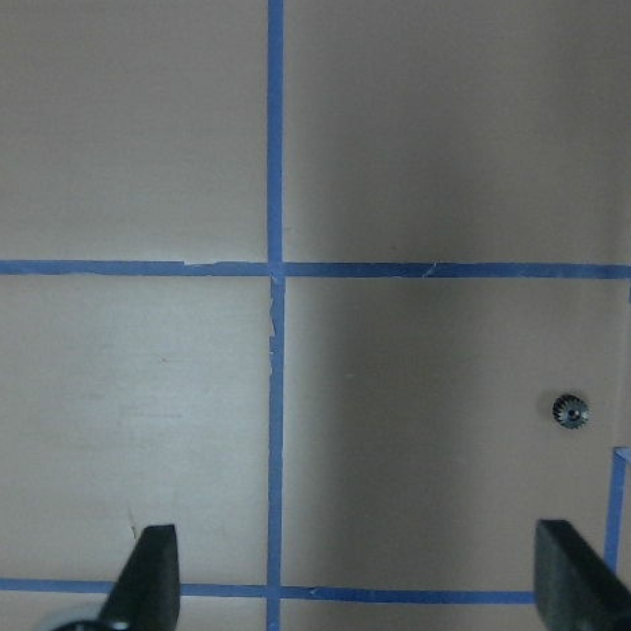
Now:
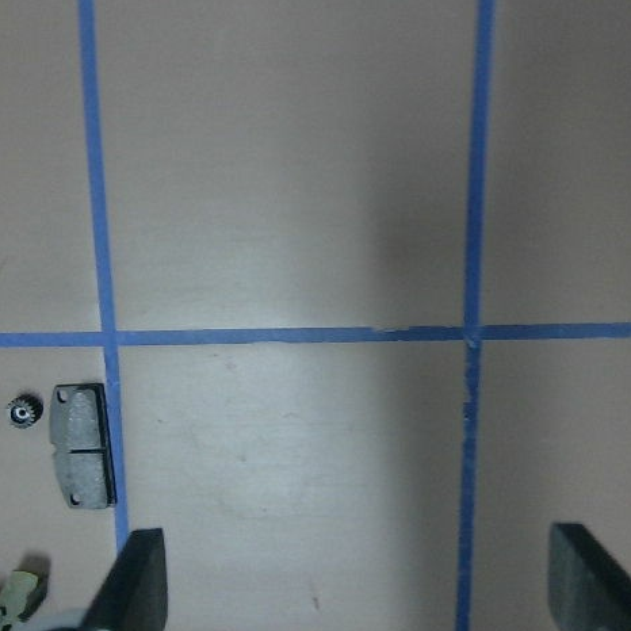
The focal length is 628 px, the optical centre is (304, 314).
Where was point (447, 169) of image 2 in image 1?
[250, 111]
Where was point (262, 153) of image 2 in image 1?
[76, 89]
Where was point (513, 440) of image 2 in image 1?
[317, 374]
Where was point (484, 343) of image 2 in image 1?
[287, 279]
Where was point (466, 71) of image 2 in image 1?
[266, 17]
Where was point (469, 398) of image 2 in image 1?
[274, 333]
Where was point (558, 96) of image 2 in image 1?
[351, 45]
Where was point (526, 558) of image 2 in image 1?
[330, 489]
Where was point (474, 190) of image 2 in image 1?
[276, 132]
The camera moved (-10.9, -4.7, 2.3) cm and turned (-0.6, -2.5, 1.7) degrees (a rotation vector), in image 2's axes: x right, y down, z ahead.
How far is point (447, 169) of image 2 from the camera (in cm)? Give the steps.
Match in image 1: (250, 111)
Lens distortion: small
Corrected for the turn = (250, 111) rotated by (0.6, 2.5, -1.7) degrees = (271, 106)
Parallax in x = 271 - 447 = -176 px
Pixels from centre = 271 - 304 = -33 px
Depth = (focal length × move right - pixels from centre × move ahead) / parallax = (628 × (-10.9) - (-33) × 2.3) / (-176) = (-6845.2 - (-75.9)) / (-176) = -6769.3 / (-176) = 38.5 cm
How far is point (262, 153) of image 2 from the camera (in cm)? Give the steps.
Match in image 1: (76, 89)
Lens distortion: small
Corrected for the turn = (76, 89) rotated by (0.6, 2.5, -1.7) degrees = (99, 91)
Parallax in x = 99 - 262 = -163 px
Pixels from centre = 99 - 304 = -205 px
Depth = (focal length × move right - pixels from centre × move ahead) / parallax = (628 × (-10.9) - (-205) × 2.3) / (-163) = (-6845.2 - (-471.5)) / (-163) = -6373.7 / (-163) = 39.1 cm
